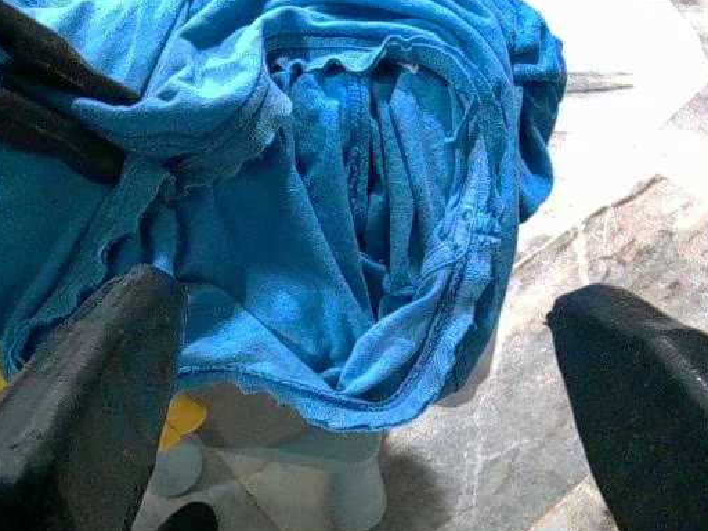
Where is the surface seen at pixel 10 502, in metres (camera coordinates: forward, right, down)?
(0.052, -0.033, 0.023)

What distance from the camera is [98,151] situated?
0.22 metres

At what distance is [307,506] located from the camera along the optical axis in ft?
2.52

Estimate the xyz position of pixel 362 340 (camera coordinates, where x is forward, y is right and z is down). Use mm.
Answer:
(238, 3, 32)

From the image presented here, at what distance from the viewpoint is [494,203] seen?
9.86 inches

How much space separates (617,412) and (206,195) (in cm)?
19.2

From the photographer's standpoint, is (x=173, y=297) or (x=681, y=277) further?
(x=681, y=277)

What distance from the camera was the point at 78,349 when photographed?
68mm

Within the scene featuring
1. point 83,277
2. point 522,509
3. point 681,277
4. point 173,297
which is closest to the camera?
point 173,297

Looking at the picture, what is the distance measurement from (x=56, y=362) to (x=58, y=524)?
18 mm

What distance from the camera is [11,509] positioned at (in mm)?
53

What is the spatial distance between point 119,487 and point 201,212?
179 mm

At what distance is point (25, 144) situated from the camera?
0.21 m

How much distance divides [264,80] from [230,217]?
0.192ft

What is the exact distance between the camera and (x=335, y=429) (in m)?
0.23

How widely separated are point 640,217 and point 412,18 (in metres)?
0.96

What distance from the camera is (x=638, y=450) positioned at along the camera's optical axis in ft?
0.26

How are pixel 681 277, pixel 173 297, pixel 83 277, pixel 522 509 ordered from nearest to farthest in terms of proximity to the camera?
1. pixel 173 297
2. pixel 83 277
3. pixel 522 509
4. pixel 681 277

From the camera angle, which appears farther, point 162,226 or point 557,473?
point 557,473

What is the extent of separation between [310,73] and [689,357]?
203mm

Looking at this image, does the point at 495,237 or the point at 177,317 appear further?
the point at 495,237

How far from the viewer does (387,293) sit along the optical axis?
0.25m

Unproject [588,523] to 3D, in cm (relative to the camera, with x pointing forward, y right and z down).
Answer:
(76.6, 31.5, 34.8)
